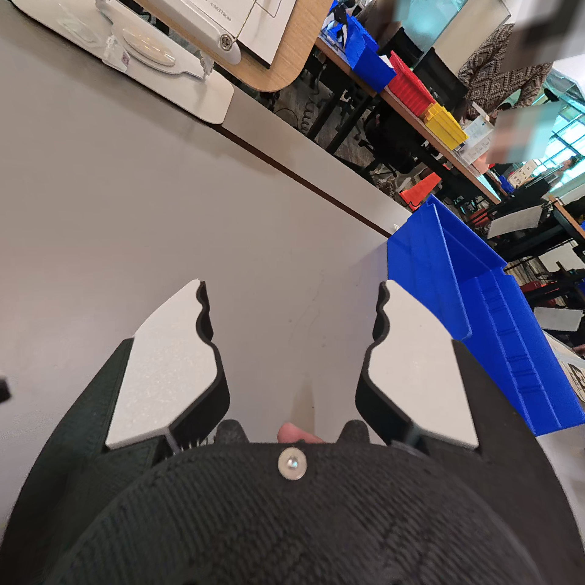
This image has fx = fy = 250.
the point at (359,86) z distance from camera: 1.3 meters
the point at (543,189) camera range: 2.8 meters
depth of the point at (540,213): 2.5 meters
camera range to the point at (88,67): 0.3 meters
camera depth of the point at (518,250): 2.6 meters
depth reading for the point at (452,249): 0.5 meters
